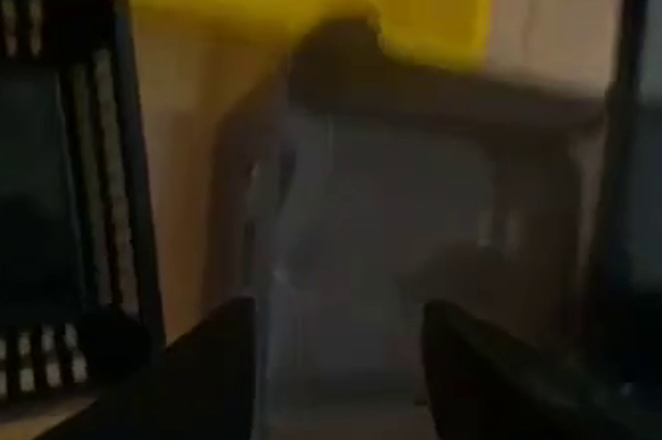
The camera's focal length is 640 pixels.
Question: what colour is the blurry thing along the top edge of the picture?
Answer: it's yellow.

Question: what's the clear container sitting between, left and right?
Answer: two dark objects

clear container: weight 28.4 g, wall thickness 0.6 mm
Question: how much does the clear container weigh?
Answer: the clear container weighs 28.4 g.

Question: Going 300 millimeters along the direction the fingers point: short of the spot at (417, 258) still?
Answer: Nope.

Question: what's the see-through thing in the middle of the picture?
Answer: a clear plastic container

